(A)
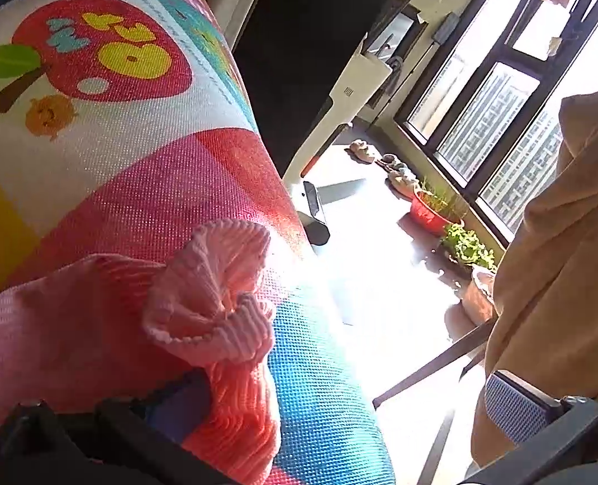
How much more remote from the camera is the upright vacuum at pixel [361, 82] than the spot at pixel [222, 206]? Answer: 3.2 feet
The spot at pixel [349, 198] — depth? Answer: 6.4 feet
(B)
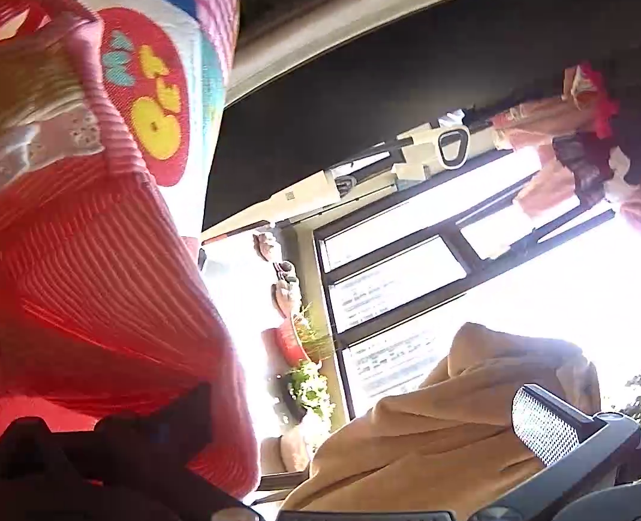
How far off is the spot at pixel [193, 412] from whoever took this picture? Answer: 0.4 feet
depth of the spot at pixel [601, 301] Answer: 6.4 feet
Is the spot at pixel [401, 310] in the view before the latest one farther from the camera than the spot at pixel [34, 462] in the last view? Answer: Yes
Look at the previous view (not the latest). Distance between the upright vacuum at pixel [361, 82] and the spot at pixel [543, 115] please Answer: 5.0 feet
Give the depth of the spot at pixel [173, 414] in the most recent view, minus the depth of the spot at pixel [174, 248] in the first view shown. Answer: -0.2 feet
